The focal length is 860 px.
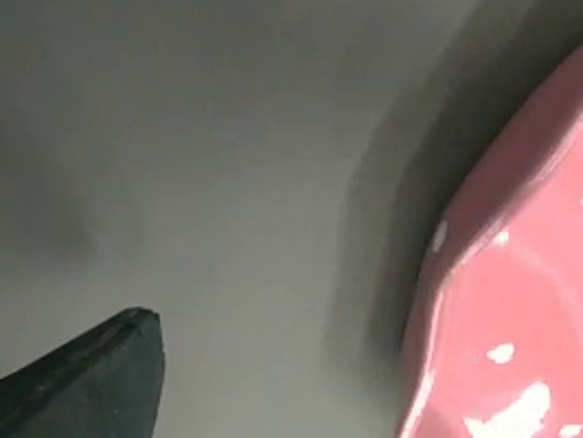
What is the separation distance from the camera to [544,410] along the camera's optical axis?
0.732 ft

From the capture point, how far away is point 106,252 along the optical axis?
0.532 ft

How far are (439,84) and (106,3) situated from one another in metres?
0.06

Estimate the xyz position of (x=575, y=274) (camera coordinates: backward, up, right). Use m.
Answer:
(-0.196, -0.013, 0.067)

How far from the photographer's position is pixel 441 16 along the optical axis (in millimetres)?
153

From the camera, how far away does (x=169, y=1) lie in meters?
0.14

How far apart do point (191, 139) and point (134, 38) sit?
0.072 feet

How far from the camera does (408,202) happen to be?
0.18 metres

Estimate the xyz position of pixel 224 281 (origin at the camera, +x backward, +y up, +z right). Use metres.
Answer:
(-0.175, -0.013, -0.013)

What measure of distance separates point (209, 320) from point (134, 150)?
0.05 meters

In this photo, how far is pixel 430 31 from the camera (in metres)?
0.15

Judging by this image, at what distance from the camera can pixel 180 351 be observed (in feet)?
0.60

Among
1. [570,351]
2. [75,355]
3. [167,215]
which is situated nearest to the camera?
[75,355]

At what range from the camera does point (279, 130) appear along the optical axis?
157mm

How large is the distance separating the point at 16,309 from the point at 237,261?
0.04 meters

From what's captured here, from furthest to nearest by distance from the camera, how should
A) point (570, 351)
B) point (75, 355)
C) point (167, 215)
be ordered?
point (570, 351) → point (167, 215) → point (75, 355)

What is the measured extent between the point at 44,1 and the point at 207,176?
0.141ft

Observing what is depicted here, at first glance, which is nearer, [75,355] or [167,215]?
[75,355]

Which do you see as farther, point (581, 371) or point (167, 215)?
point (581, 371)

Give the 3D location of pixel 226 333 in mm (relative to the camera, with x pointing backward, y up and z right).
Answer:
(-185, -24, -13)

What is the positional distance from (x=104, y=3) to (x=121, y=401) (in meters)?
0.06

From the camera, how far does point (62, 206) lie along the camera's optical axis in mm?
153
